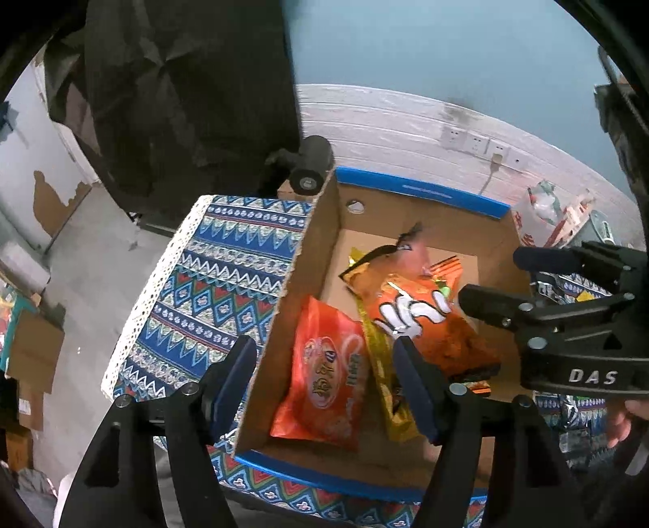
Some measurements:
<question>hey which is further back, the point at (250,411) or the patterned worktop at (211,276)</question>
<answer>The patterned worktop at (211,276) is more distant.</answer>
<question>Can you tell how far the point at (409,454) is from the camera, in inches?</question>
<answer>I'd say 7.7 inches.</answer>
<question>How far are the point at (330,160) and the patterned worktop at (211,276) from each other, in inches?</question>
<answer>Around 25.1 inches.</answer>
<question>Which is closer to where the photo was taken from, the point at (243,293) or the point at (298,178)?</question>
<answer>It's the point at (243,293).</answer>
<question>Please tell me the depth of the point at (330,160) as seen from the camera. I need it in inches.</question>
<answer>I'd estimate 31.3 inches.</answer>
